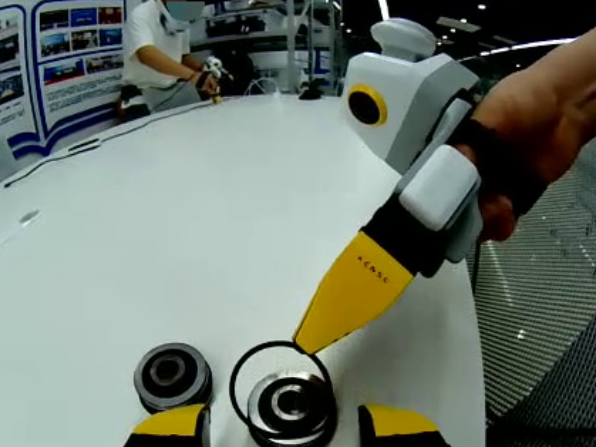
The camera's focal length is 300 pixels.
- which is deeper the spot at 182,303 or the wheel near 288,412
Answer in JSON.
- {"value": "spot at 182,303"}
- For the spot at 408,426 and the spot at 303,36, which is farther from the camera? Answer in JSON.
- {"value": "spot at 303,36"}
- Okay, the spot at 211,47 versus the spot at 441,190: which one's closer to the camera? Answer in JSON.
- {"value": "spot at 441,190"}
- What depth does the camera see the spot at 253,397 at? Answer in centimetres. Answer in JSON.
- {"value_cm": 12.2}
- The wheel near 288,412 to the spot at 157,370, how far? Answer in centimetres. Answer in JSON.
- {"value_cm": 7.0}
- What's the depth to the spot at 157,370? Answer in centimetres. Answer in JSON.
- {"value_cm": 12.8}
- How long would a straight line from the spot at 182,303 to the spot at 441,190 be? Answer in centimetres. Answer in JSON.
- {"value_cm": 18.1}
